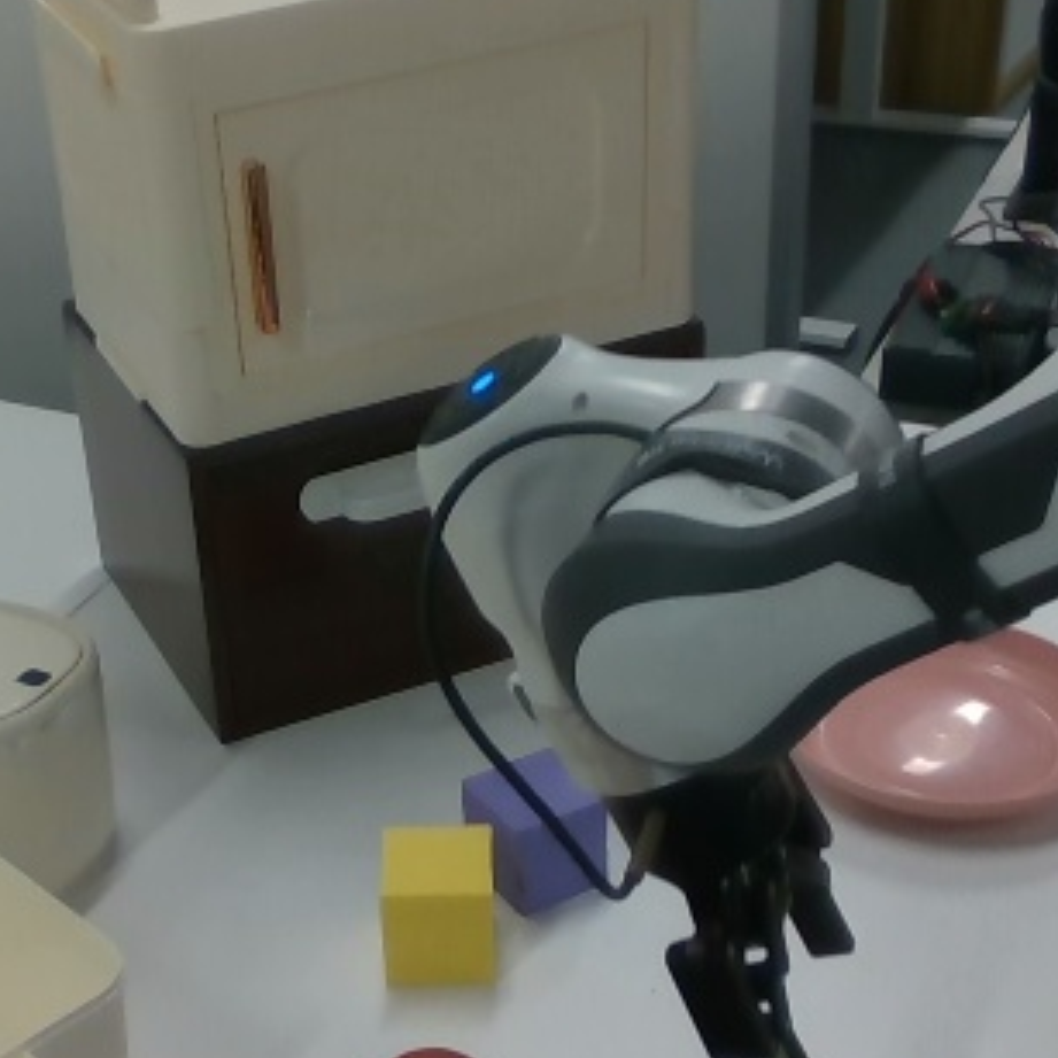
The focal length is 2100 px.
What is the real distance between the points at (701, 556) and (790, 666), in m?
0.046
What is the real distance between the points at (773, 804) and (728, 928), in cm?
5.6
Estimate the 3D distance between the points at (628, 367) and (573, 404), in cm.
2.7
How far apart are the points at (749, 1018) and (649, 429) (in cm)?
25.6
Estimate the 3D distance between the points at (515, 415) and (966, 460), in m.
0.194
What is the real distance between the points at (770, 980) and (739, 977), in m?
0.033
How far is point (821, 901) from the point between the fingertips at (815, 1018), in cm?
5.4
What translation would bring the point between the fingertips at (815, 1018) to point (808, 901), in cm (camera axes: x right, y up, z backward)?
0.2, 5.0, -1.9
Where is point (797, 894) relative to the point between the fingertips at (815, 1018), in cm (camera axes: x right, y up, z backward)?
-0.3, 5.3, -2.0
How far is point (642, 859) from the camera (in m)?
0.894
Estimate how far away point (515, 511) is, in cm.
79.9
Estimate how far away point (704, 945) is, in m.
0.866
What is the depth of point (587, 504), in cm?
80.0
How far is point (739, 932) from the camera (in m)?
0.884
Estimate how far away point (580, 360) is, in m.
0.797
